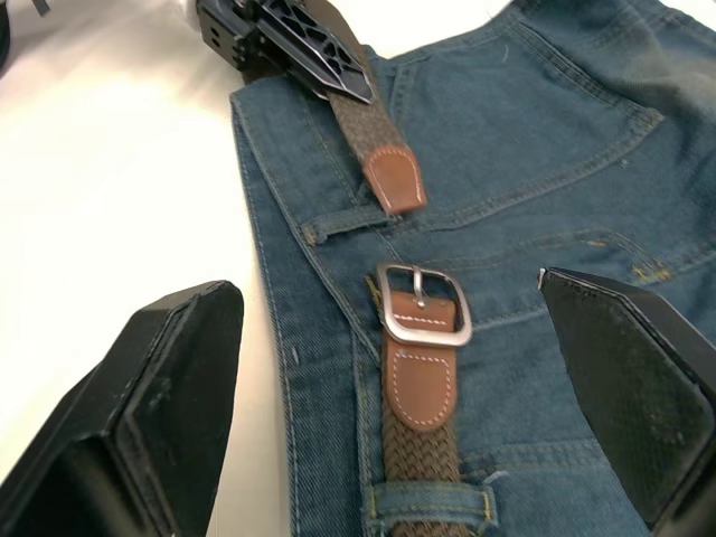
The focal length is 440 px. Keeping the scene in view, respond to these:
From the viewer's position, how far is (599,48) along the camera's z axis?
330 mm

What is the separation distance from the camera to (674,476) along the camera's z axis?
0.201 ft

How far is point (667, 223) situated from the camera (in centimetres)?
25.1

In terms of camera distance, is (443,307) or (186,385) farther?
(443,307)

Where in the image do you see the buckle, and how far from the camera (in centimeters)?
(422, 304), 18.9 centimeters

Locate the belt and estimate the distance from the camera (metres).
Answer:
(369,129), 0.241 metres

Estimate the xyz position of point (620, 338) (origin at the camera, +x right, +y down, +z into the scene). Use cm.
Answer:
(4.3, 1.2, 7.2)

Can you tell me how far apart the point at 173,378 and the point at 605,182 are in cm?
28.3

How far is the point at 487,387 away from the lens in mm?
194

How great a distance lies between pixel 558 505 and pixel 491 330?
7.6 centimetres

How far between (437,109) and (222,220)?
0.540 ft

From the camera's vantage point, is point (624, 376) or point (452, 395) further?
point (452, 395)

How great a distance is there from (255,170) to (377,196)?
7.8 centimetres

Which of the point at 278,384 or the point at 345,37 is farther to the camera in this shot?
the point at 345,37

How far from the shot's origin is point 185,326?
7.0 cm

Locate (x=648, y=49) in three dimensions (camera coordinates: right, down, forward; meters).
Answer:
(0.215, -0.159, 0.320)

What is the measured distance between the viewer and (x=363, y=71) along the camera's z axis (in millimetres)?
250

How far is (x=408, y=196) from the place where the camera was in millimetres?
231

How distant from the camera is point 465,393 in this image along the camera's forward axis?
191 millimetres
